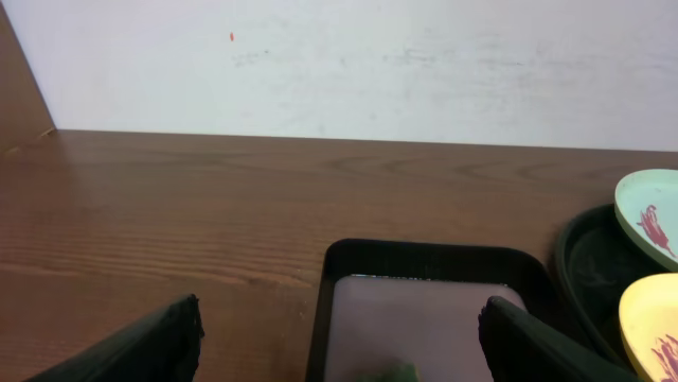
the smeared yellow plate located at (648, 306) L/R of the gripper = right
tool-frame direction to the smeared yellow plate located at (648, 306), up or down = down
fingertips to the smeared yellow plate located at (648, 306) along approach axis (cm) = 14.3
